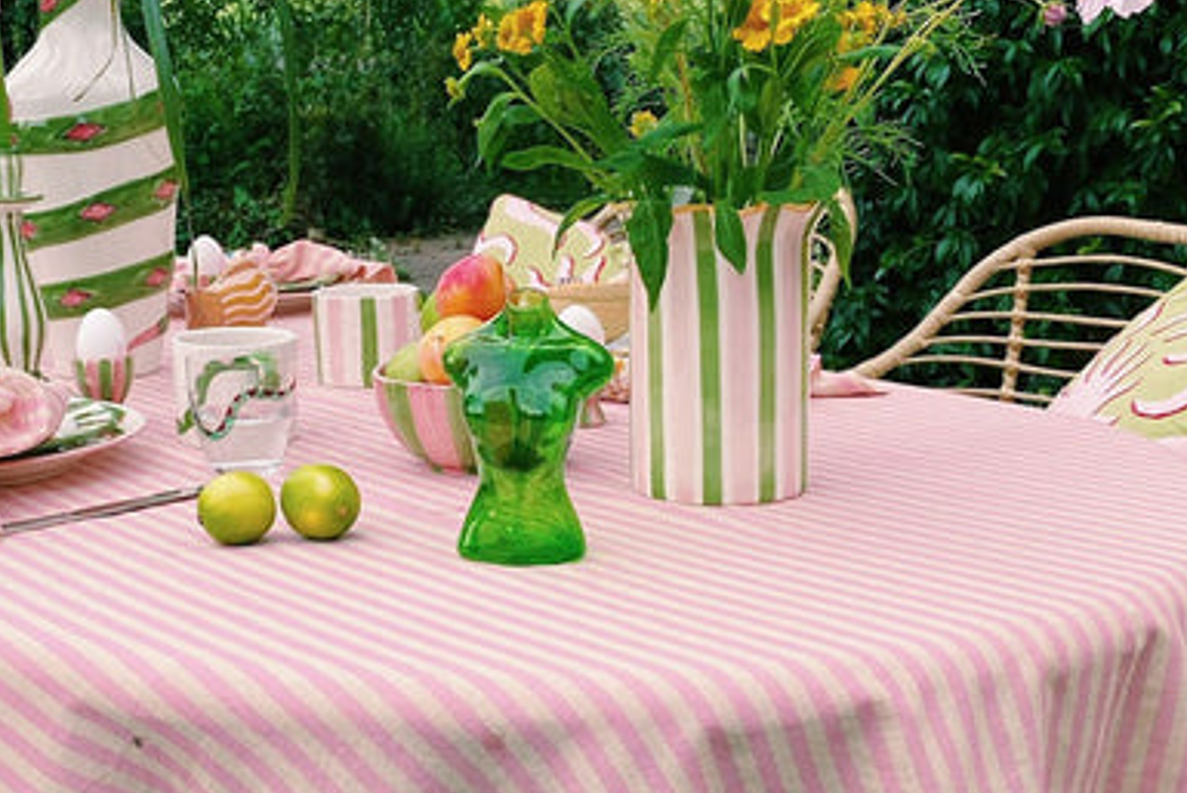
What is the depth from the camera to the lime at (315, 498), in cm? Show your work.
Edge pixels: (279, 502), (361, 502)
True span across the view ≈ 6.4 cm
Span in the image = 361 - 279 = 82 px
Focal length ≈ 1880 px
Distance from the camera = focal length · true span / span in the image = 1880 · 6.4 / 82 = 146.7 cm
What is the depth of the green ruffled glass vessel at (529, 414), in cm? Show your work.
Edge pixels: (527, 294), (543, 566)
True span across the view ≈ 20.2 cm
Span in the image = √((543 - 527)² + (566 - 294)²) = 272 px
Distance from the camera = focal length · true span / span in the image = 1880 · 20.2 / 272 = 139.6 cm
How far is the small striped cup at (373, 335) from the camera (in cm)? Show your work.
Edge pixels: (365, 282), (365, 389)
True span across the view ≈ 11.8 cm
Span in the image = 389 - 282 = 107 px
Distance from the camera = focal length · true span / span in the image = 1880 · 11.8 / 107 = 207.3 cm
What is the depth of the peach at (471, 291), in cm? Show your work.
Edge pixels: (434, 290), (511, 289)
True span across the view ≈ 7.2 cm
Span in the image = √((511 - 434)² + (290 - 289)²) = 77 px
Distance from the camera = focal length · true span / span in the image = 1880 · 7.2 / 77 = 175.8 cm
